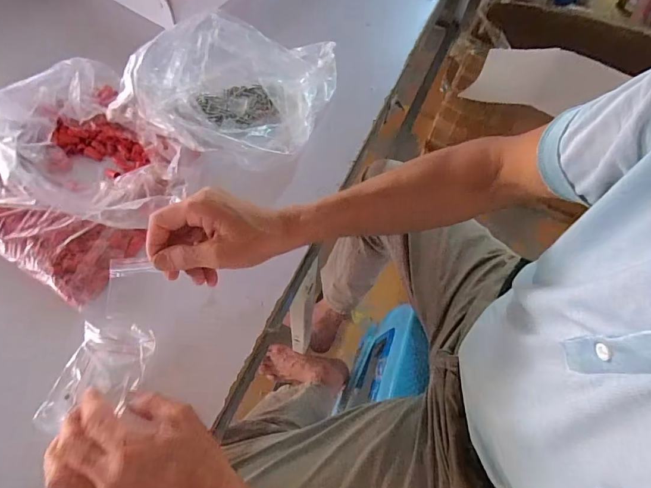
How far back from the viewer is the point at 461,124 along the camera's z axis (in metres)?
1.242

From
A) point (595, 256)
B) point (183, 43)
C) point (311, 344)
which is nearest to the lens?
point (595, 256)

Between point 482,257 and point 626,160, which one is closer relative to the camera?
point 626,160

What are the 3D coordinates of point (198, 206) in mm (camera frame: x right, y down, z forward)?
(-109, -32, 330)

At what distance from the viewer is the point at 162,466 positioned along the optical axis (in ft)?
0.971

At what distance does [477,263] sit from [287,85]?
385 mm

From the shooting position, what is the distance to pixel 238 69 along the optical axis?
1.887 feet

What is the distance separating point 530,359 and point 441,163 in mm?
196

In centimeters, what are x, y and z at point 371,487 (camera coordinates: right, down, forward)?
(5.5, 29.6, 47.3)

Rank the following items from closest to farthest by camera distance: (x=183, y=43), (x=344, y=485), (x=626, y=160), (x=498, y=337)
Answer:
(x=626, y=160)
(x=498, y=337)
(x=344, y=485)
(x=183, y=43)

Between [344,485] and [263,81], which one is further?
[263,81]

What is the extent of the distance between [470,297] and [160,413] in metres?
0.431

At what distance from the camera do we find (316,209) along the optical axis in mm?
367

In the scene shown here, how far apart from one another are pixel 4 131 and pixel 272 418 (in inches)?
21.09

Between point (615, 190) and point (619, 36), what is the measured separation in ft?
4.273

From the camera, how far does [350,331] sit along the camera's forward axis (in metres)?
1.187

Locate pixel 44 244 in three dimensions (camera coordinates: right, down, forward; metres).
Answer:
(-0.304, 0.001, 0.414)

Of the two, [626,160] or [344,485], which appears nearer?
[626,160]

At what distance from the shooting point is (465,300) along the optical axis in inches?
22.70

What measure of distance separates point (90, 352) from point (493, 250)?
55.7 cm

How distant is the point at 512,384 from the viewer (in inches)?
13.90

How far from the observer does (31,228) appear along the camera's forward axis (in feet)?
1.394

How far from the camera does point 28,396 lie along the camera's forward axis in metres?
0.372
